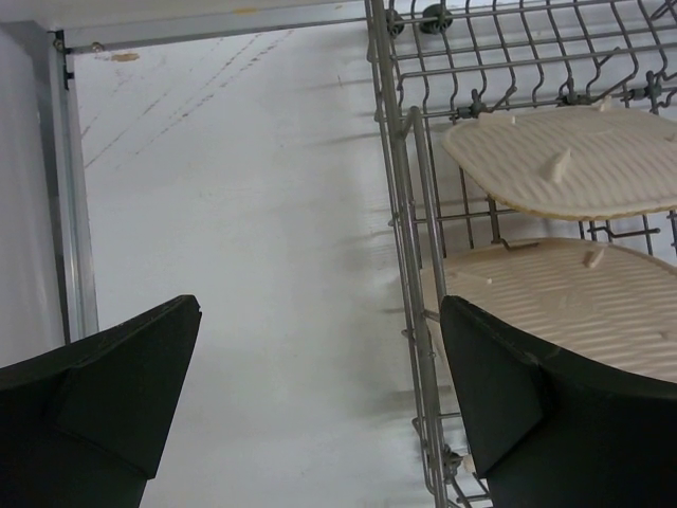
Question: Determine whether the tan plate at (600, 301) is within 53 centimeters of the end-effector fingertips.
Answer: Yes

